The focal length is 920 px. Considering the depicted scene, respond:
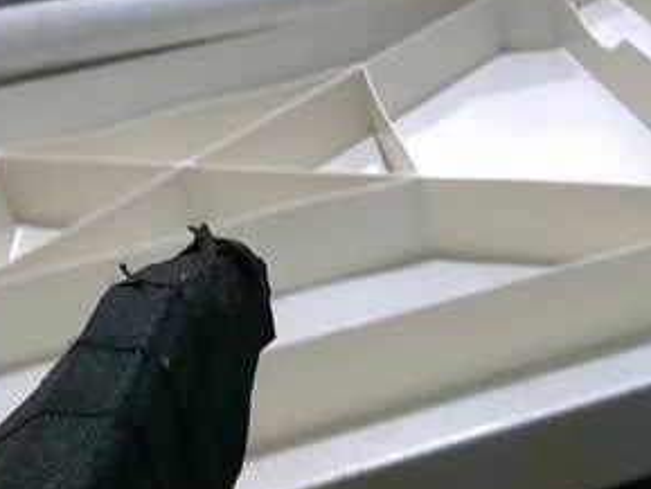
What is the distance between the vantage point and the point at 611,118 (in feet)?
1.20

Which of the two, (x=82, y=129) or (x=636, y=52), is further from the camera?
(x=82, y=129)

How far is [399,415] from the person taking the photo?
230 millimetres

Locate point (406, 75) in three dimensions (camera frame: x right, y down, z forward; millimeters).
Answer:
(37, -75, 405)

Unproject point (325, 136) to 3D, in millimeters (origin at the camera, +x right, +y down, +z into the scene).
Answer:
(1, -45, 384)

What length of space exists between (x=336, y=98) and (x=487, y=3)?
101 millimetres

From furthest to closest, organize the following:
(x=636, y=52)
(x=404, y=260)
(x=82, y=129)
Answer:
(x=82, y=129) > (x=636, y=52) > (x=404, y=260)

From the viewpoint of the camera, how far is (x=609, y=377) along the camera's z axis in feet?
0.73

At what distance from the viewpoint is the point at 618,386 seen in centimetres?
21.9

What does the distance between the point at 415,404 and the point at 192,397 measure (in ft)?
0.51

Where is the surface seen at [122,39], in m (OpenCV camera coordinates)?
(-0.092, -0.095, 0.433)

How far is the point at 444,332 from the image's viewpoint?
9.02 inches

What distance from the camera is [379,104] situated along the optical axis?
381mm

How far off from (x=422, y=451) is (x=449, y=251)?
0.09 meters

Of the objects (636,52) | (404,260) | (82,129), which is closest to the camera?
(404,260)

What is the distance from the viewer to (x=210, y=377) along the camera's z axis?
90 millimetres

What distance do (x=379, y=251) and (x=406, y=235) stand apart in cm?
1.0

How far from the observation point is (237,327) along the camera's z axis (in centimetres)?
9.9

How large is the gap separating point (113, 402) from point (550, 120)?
329 mm

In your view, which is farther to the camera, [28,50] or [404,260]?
[28,50]

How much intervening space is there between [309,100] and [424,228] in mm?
109

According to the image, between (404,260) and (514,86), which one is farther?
(514,86)

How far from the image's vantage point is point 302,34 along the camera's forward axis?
43.4 cm
